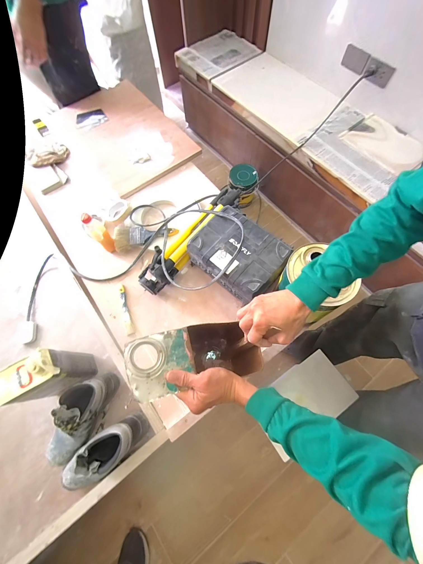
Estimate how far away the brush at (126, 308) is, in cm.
71.8
